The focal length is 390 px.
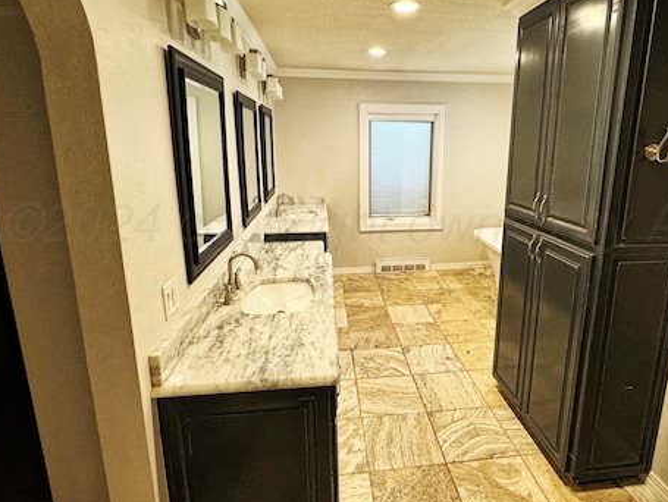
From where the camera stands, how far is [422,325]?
11.5 feet

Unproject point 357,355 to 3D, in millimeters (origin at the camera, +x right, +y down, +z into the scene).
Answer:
(204, 798, 3064)

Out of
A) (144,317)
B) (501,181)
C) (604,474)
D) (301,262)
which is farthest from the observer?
(501,181)

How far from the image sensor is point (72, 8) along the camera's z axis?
3.07 feet

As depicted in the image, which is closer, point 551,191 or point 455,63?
point 551,191

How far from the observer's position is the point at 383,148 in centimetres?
461

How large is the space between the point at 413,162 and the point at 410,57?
137 centimetres

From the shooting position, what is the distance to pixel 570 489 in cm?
180

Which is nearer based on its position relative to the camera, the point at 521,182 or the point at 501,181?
the point at 521,182

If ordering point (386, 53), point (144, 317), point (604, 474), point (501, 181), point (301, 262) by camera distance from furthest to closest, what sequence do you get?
1. point (501, 181)
2. point (386, 53)
3. point (301, 262)
4. point (604, 474)
5. point (144, 317)

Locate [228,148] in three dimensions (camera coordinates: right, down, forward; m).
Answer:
(-0.57, -0.57, 2.23)

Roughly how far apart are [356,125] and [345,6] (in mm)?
2229

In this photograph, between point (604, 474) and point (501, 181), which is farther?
point (501, 181)

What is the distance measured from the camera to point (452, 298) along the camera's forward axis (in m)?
4.05

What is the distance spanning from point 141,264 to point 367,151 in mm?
3641

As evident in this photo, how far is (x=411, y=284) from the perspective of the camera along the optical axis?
450 centimetres

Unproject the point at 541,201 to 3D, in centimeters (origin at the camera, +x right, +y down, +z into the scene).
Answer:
(105, -25, 184)

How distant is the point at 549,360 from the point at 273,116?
3.64 meters

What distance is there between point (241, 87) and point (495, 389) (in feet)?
8.57

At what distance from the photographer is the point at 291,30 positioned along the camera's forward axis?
2742 mm

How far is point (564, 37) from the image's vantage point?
5.21ft

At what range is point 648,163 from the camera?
1.36 metres

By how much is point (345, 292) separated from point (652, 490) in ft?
9.82
